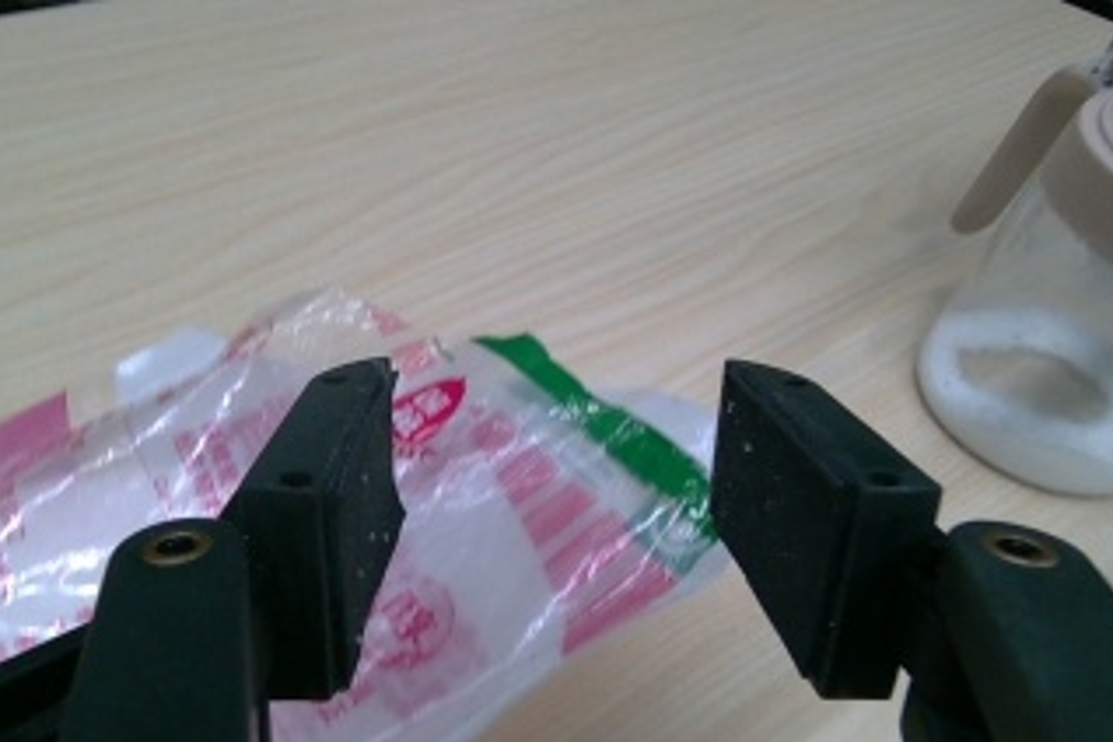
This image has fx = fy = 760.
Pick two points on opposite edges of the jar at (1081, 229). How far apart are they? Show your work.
Actual span ≈ 12.6 cm
Edges: (1081, 71), (1081, 495)
Span in the image = 495 − 71 = 424 px
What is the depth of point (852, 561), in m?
0.08
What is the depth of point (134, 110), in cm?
34.1
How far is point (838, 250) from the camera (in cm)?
30.7
